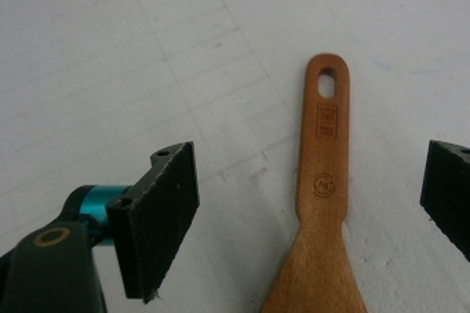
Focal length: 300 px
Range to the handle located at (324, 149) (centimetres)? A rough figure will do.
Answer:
Approximately 15 centimetres
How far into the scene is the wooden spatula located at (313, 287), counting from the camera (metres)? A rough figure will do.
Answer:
Approximately 0.13 metres
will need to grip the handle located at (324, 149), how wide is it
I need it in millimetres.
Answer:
Approximately 24 millimetres
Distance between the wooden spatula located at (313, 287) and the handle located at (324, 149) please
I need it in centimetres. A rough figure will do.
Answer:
Approximately 6 centimetres
